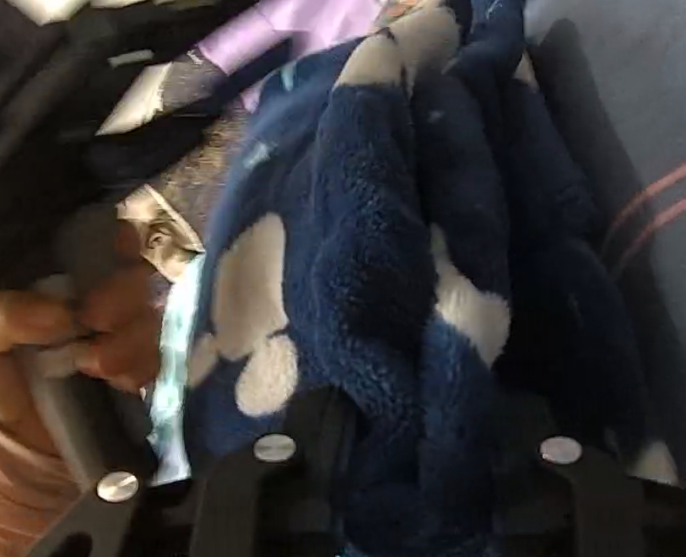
Input: What's the distance from my viewpoint to the spot at 516,494? [metres] Round it. Reply in plain English.
Output: Measured from the camera, the spot at 516,494 is 0.07 metres away.
Input: Depth reading at the spot at 294,471? [metres] Round it. Reply in plain English.
Output: Along the camera's viewing axis, the spot at 294,471 is 0.08 metres out.
Input: Depth estimate for the spot at 61,300, please. [metres] Round it. Reply in plain English.
Output: The distance between the lens and the spot at 61,300 is 0.16 metres.
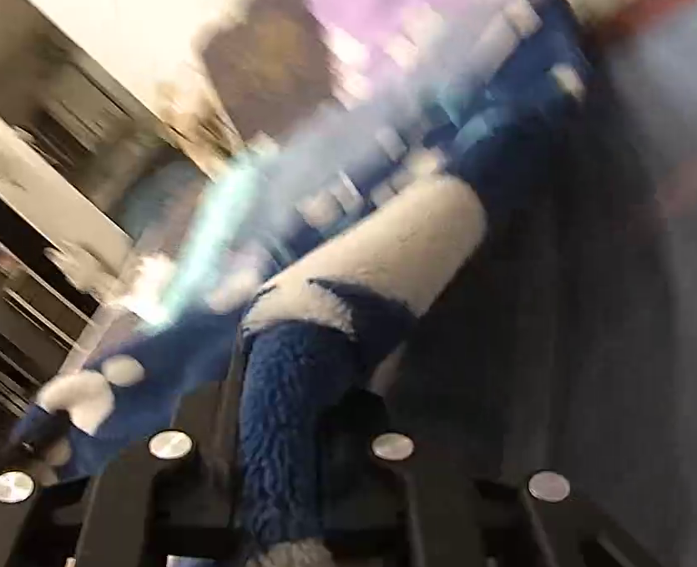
Input: What's the distance from my viewpoint to the spot at 201,158? [metres] Round it. Reply in plain English.
Output: Measured from the camera, the spot at 201,158 is 1.70 metres away.
Input: Depth reading at the spot at 264,498? [metres] Round it. Reply in plain English.
Output: Along the camera's viewing axis, the spot at 264,498 is 0.08 metres out.
Input: Depth estimate for the spot at 684,208, please. [metres] Round it. Reply in plain English.
Output: The distance between the lens and the spot at 684,208 is 0.27 metres.
